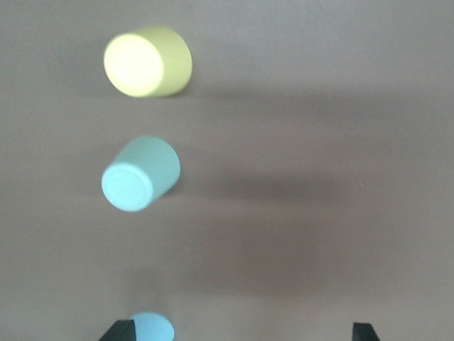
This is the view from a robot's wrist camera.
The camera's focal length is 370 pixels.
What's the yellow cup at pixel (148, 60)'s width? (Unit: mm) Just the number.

65

